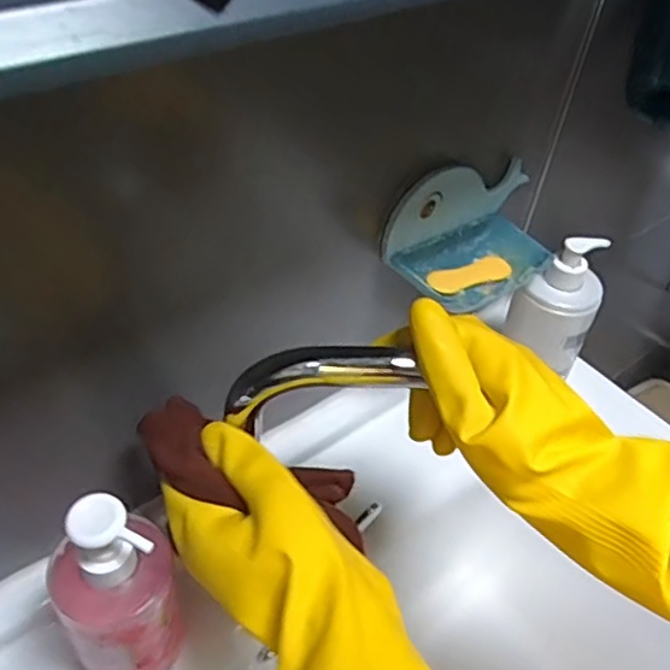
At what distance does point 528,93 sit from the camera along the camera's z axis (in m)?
0.740

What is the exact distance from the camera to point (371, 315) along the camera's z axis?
21.77 inches

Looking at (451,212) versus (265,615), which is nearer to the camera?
(265,615)

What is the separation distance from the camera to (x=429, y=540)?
25.89 inches

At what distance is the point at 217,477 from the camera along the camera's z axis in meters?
0.381

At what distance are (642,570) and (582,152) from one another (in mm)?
913

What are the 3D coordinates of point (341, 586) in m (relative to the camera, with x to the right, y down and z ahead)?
(0.003, 0.118, 0.320)

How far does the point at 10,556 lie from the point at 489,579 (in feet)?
1.366

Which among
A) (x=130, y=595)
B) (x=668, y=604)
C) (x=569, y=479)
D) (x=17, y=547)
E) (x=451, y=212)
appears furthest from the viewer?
(x=451, y=212)

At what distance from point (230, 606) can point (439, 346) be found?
166mm

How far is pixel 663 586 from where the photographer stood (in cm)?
30.2

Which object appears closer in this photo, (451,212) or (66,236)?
(66,236)

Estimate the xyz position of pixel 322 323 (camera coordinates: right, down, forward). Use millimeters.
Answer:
(-10, -9, 541)

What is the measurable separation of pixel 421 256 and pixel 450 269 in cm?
3.1

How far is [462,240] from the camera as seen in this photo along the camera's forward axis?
1.883ft

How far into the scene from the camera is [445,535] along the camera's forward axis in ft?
2.156

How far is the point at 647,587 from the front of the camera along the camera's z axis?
307 mm

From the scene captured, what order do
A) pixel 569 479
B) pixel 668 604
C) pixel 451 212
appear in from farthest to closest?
pixel 451 212
pixel 569 479
pixel 668 604

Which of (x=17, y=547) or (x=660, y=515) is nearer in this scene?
(x=660, y=515)

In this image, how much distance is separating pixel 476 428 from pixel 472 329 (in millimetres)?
54

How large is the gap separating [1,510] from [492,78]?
0.616m

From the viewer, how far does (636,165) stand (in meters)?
1.054

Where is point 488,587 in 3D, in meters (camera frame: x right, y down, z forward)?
(0.144, 0.237, 0.639)
